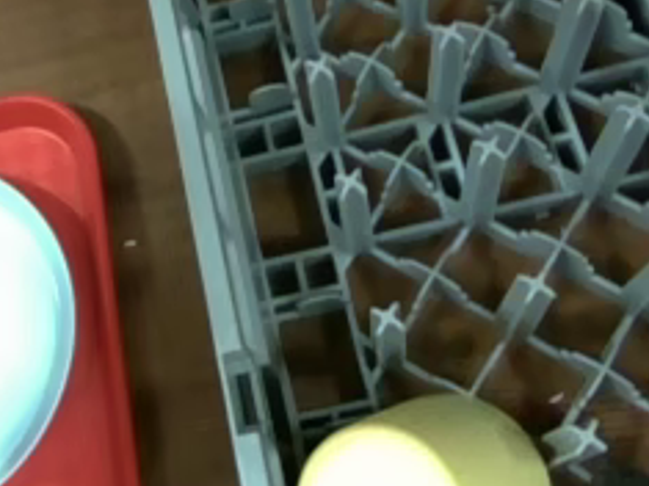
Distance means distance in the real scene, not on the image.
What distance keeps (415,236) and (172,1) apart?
151 mm

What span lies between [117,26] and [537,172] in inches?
9.18

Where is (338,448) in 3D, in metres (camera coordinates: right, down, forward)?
(0.003, 0.067, 0.306)

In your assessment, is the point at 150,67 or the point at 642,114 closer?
the point at 642,114

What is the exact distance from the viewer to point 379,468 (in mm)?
300

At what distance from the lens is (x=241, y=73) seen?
461mm

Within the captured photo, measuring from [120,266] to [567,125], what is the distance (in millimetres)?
220

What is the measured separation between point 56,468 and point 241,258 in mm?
144

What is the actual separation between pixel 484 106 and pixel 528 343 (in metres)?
0.109

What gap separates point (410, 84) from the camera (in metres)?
0.442

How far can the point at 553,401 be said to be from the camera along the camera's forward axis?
1.330 feet

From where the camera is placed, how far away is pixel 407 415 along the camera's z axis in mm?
329

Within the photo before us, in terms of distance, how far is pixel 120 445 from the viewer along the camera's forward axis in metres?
0.403

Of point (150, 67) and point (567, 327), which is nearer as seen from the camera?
point (567, 327)

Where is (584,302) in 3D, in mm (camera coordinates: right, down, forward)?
(108, 24, 412)

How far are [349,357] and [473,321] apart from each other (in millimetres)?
57

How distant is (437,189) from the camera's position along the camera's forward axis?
422 mm

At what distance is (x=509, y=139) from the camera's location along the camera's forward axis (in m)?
0.424

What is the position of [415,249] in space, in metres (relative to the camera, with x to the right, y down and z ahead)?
(0.039, 0.003, 0.427)

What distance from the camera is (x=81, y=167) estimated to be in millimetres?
450
